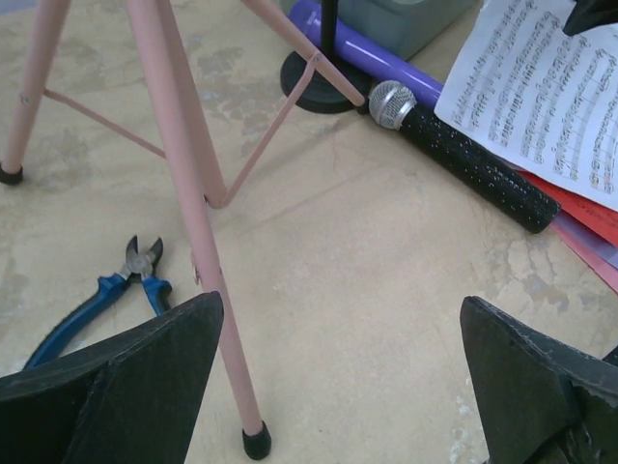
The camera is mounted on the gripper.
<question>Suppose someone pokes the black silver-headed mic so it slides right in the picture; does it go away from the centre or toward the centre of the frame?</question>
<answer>away from the centre</answer>
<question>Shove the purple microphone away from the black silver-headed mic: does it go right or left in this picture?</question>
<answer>left</answer>
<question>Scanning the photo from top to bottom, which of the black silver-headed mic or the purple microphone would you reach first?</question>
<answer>the purple microphone</answer>
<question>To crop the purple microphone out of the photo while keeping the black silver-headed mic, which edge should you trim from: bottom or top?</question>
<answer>top</answer>
